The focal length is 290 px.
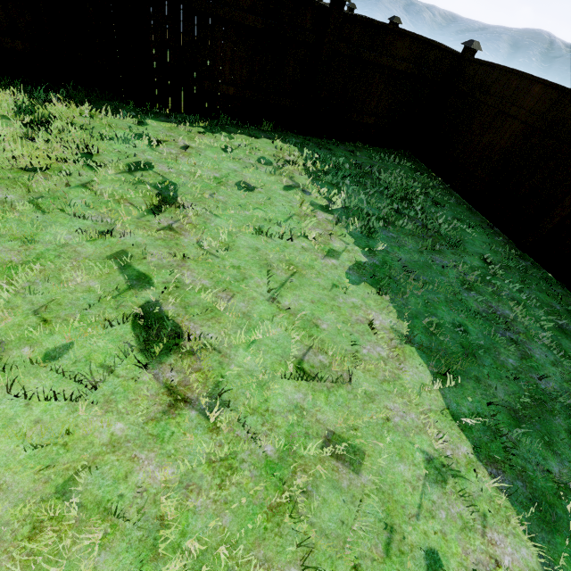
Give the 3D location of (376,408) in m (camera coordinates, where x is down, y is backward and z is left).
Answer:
(0.97, -2.25, -0.71)

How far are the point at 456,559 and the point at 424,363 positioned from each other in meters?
1.36

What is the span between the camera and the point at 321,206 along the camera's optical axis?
167 inches

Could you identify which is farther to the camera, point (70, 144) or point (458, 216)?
point (458, 216)

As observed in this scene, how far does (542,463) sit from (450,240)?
3.13m

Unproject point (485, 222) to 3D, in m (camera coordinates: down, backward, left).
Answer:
(-1.18, -5.35, -3.75)

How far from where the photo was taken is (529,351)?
10.4 ft

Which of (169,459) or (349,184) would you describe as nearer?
(169,459)

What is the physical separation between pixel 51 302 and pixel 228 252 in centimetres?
155

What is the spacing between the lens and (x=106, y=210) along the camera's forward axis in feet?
10.0

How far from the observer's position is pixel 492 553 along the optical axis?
1773 millimetres

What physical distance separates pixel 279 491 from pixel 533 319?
374cm

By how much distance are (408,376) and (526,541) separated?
3.89 ft

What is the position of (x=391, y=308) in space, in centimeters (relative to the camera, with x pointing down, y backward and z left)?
(25, -309, -114)

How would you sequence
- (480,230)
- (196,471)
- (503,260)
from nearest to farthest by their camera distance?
(196,471) < (503,260) < (480,230)

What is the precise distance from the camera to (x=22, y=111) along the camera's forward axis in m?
3.83

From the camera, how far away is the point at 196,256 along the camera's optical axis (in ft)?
9.53

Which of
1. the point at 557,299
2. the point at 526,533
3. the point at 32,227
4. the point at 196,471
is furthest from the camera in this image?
the point at 557,299

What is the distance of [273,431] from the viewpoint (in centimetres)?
195

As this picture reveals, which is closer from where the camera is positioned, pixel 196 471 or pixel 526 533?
pixel 196 471

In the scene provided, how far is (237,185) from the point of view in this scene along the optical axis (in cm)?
407

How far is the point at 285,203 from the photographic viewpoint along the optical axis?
404 cm

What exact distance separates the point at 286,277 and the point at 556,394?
2.79 m
